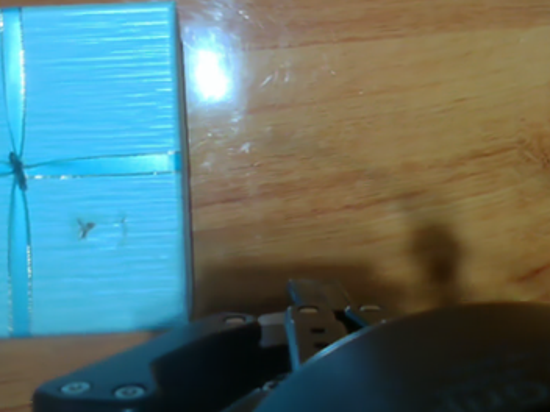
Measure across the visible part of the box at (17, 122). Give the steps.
Real span ≈ 14.9 cm
Opposite edges: (13, 8), (25, 335)
Span in the image = √((25 - 13)² + (335 - 8)²) = 327 px
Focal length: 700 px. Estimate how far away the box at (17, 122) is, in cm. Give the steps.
Depth = focal length × real span / span in the image = 700 × 14.9 / 327 = 31.9 cm
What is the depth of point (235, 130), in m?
0.40
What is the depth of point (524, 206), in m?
0.39
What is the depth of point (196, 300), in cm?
39.5
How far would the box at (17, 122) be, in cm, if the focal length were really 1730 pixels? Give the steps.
Depth = focal length × real span / span in the image = 1730 × 14.9 / 327 = 78.8 cm
